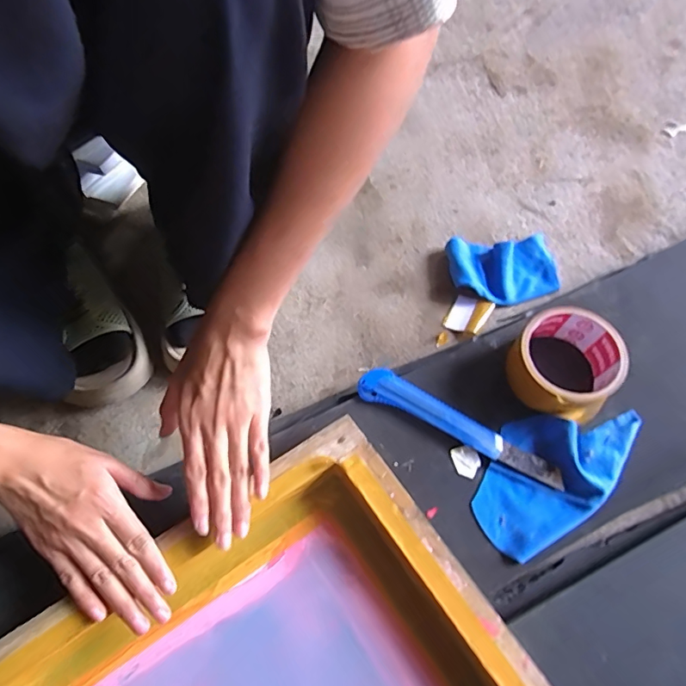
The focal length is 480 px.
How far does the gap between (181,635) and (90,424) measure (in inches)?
8.57

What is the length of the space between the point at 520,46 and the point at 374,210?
0.337 metres

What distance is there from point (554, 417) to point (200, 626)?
0.338 meters

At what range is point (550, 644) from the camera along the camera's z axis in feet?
1.156

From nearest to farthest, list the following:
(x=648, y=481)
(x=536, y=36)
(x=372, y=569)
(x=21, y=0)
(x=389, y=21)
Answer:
(x=21, y=0)
(x=389, y=21)
(x=372, y=569)
(x=648, y=481)
(x=536, y=36)

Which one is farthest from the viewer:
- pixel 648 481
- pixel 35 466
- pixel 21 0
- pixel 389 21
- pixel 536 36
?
pixel 536 36

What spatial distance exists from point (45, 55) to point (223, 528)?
0.283 metres

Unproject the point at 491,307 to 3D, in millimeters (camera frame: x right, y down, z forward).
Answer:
(158, -36, 529)

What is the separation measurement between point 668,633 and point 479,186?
47.9cm

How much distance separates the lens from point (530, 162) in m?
0.619

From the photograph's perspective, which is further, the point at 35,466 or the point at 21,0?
the point at 35,466

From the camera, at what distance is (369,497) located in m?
0.365

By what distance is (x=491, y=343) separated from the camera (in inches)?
18.46

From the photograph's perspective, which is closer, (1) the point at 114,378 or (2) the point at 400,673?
(2) the point at 400,673

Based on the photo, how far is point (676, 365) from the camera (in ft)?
1.503

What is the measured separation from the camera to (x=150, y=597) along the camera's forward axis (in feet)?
1.038

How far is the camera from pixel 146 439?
0.448 metres

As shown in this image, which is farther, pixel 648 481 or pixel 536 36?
pixel 536 36

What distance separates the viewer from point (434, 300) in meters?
0.540

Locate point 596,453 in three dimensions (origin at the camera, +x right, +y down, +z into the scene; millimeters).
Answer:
(215, 96, 414)

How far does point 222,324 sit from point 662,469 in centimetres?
40.0

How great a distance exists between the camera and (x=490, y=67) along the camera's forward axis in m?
0.684

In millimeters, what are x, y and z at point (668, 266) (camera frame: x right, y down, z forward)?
(335, -77, 522)
